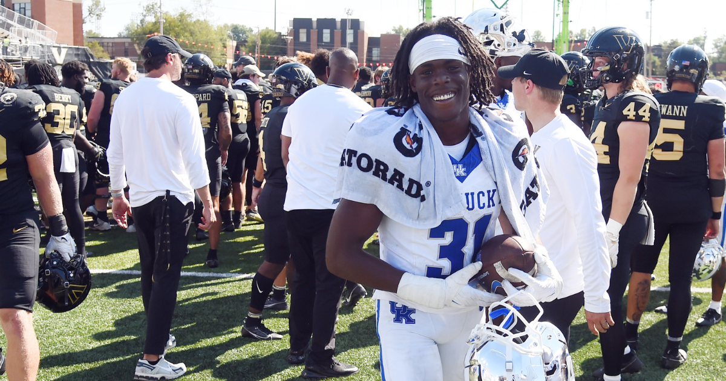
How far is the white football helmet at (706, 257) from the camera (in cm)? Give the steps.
Endpoints: (715, 238), (696, 281)
Actual size ~ 39.8 cm
Size in the image = sqrt((715 - 696)**2 + (281 - 238)**2) = 47 px
Focal length ~ 600 px
Distance from the camera = focal length * actual size / size in the image = 600 * 39.8 / 47 = 508.1 cm
